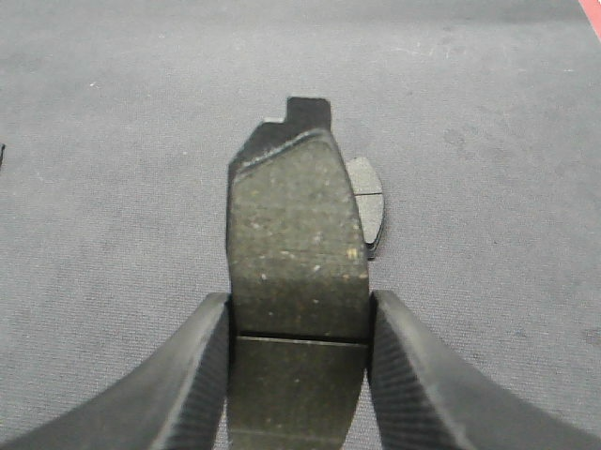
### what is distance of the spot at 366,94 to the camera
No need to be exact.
approximately 0.54 m

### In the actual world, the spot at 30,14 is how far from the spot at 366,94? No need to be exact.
approximately 0.53 m

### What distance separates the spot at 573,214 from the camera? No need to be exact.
approximately 0.41 m

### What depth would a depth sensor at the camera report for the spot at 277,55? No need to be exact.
approximately 0.60 m

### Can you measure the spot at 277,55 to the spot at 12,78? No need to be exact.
approximately 0.33 m

